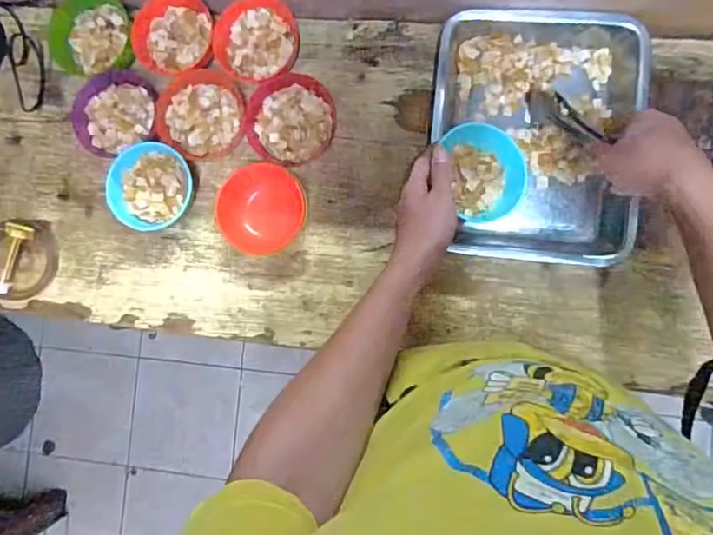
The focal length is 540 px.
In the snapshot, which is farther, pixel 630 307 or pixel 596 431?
pixel 630 307

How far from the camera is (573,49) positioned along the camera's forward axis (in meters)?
0.680

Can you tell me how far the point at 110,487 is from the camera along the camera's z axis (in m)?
1.490

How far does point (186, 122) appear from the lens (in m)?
0.707

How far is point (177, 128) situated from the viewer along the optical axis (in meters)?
0.706

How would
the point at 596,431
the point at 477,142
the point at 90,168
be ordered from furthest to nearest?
the point at 90,168, the point at 477,142, the point at 596,431

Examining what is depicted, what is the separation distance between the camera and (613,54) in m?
0.663

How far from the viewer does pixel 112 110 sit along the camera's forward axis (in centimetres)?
71.4

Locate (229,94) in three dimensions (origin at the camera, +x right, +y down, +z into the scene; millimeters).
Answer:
(-168, -230, 706)

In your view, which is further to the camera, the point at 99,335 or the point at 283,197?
the point at 99,335

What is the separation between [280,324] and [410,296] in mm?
253

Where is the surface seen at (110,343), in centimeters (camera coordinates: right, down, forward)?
(-69.0, 21.2, 151.8)

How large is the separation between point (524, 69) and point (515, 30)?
4.8 centimetres

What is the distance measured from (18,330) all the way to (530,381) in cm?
147.9

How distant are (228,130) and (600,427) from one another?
558 millimetres

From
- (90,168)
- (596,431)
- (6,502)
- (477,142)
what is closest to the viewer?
(596,431)

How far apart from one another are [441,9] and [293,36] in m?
0.191

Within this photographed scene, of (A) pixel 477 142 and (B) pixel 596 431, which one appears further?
(A) pixel 477 142

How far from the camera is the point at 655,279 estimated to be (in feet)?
2.173

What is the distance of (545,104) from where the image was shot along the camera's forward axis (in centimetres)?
64.7

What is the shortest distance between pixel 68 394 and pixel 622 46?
154.4 cm

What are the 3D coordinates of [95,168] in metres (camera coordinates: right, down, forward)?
(-0.357, -0.135, 0.728)

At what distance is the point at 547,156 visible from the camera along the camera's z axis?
0.674 m
